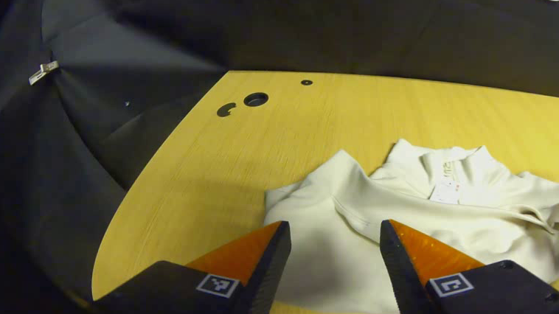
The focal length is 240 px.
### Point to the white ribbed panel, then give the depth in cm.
The camera can't see the white ribbed panel from here.

